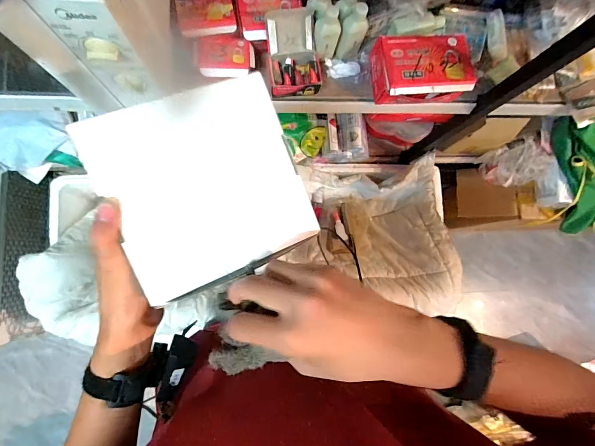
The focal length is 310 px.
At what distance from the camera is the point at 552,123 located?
1088 millimetres

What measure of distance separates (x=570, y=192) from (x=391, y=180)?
605 mm

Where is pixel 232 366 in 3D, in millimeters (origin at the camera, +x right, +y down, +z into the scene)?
(-54, 119, 258)

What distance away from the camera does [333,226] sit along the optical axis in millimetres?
1055

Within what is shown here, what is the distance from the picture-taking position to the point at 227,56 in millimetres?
568

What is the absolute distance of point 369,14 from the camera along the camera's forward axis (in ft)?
1.95

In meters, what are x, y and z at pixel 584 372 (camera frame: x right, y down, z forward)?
(0.273, 0.142, 0.295)

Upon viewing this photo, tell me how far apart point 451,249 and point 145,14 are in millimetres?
996

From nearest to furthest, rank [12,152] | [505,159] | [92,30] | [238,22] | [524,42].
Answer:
[92,30] < [238,22] < [524,42] < [12,152] < [505,159]

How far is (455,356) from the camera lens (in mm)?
238

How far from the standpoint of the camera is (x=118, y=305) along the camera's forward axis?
28.6 cm

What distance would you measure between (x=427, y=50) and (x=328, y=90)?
19.9 centimetres

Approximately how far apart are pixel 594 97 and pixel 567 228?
0.74 metres

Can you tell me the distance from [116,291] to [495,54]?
814 mm

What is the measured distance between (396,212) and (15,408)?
6.045 ft

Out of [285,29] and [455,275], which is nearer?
[285,29]

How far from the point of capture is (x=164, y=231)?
0.941 feet

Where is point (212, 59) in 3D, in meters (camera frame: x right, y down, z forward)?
(-0.154, -0.296, 0.564)

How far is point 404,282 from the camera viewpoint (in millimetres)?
1020

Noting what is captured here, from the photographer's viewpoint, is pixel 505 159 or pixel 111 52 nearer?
pixel 111 52

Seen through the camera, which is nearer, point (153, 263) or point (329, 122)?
point (153, 263)

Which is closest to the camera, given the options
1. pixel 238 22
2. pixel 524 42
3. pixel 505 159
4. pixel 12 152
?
pixel 238 22

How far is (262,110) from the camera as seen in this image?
30.1 centimetres
